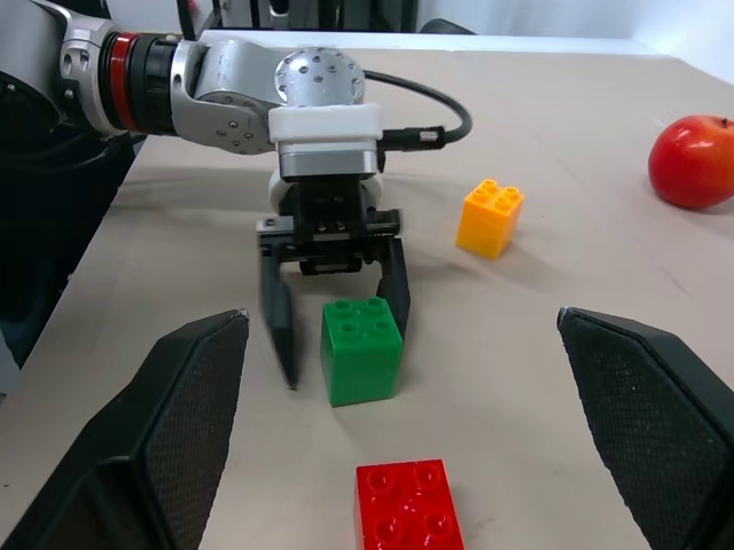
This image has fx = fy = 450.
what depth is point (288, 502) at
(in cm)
19.0 centimeters
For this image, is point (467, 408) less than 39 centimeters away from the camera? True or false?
True
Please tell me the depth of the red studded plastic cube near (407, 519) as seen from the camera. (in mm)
159 millimeters
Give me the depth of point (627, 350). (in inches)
3.1 inches
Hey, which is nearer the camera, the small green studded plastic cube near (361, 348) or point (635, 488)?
Point (635, 488)
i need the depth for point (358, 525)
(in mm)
167 millimeters
